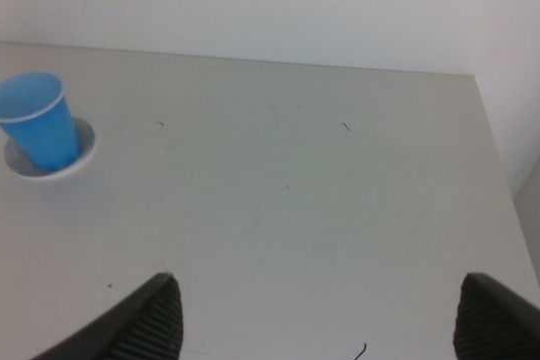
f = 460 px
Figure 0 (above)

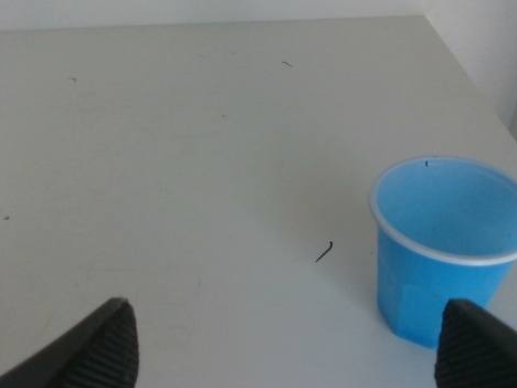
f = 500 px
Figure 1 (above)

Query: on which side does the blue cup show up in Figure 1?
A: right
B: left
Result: A
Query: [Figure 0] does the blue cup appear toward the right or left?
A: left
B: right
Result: A
